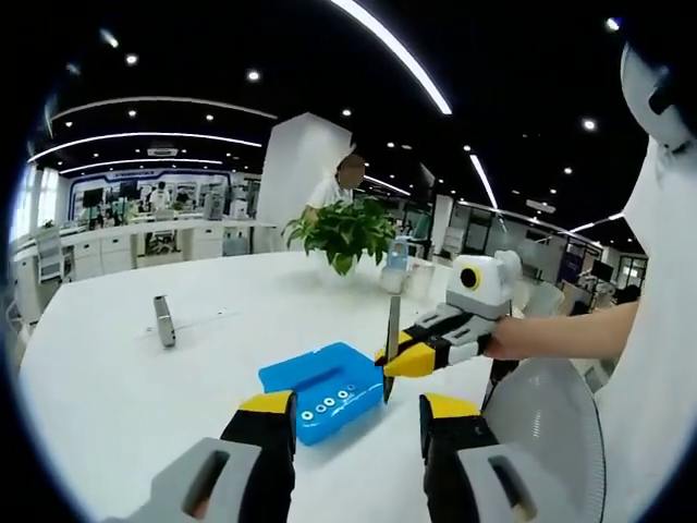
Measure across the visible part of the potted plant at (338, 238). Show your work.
True size ≈ 32.3 cm
Opposite edges: (305, 250), (390, 222)
Apparent size = sqrt((390 - 305)^2 + (250 - 222)^2) = 89 px
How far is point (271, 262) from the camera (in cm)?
102.0
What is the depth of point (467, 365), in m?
0.46
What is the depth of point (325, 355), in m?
0.36
